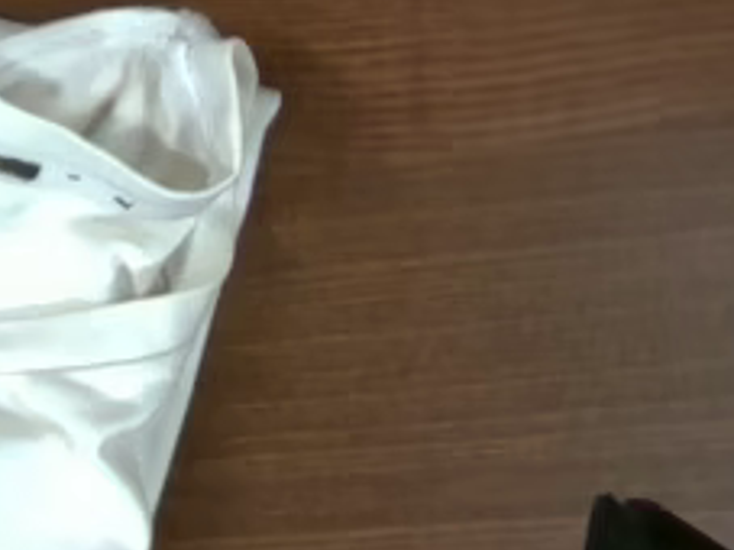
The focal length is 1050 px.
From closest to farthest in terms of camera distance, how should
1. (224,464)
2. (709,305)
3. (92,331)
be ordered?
(92,331)
(224,464)
(709,305)

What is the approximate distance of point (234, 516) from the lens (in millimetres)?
274

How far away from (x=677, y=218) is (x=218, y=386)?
0.130m

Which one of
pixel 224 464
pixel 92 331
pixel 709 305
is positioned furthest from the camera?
pixel 709 305

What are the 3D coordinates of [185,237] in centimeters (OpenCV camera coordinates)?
(-4.2, -0.9, 23.9)

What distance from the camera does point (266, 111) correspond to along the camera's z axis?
25.5cm

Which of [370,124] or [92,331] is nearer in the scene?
[92,331]

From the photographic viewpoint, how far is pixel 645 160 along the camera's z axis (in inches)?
11.45

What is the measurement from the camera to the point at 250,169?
0.246 metres

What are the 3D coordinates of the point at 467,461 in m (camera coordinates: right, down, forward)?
(0.025, 0.047, 0.284)

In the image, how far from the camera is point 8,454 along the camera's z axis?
0.782 ft

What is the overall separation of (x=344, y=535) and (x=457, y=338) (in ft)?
0.192

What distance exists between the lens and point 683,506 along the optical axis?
0.964 feet

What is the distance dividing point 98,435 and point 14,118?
0.075 metres

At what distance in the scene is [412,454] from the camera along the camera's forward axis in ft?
0.924

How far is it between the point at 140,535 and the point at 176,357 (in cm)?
4.3

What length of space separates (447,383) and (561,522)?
46 millimetres

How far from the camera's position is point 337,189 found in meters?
0.277

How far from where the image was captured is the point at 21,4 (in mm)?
262

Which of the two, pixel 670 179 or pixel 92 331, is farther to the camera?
pixel 670 179

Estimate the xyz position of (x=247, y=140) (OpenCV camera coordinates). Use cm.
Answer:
(-2.9, -3.2, 24.5)

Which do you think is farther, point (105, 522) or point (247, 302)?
point (247, 302)
